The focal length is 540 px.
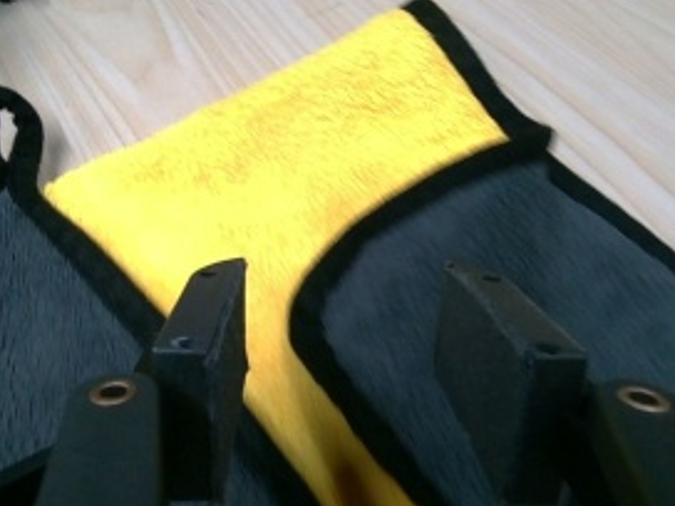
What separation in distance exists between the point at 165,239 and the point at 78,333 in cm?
3.9

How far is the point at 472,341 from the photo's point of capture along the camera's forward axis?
0.090 m

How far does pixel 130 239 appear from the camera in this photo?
0.168 m

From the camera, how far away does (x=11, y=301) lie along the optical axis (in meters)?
0.152

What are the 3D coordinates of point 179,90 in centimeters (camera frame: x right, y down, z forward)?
(-6.4, -6.6, 21.5)

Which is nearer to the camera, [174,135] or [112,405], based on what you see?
[112,405]

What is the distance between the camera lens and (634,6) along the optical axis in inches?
9.50

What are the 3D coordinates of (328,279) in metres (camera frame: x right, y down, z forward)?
(-0.003, 0.008, 0.161)

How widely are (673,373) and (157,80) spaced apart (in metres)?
0.204

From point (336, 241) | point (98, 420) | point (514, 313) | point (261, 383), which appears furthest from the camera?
point (336, 241)

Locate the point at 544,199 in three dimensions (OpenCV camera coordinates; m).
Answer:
(0.065, -0.017, 0.177)

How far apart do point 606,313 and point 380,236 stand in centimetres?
6.7

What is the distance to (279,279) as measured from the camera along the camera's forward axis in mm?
161

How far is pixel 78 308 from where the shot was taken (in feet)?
0.494

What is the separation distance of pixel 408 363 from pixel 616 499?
0.290ft

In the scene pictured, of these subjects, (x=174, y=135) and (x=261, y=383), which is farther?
(x=174, y=135)

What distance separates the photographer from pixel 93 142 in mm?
200

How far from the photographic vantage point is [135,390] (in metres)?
0.064

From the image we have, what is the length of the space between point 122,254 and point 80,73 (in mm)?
105

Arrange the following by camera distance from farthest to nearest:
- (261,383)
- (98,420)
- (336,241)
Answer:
1. (336,241)
2. (261,383)
3. (98,420)

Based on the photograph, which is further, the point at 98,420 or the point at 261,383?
the point at 261,383

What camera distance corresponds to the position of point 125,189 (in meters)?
0.176
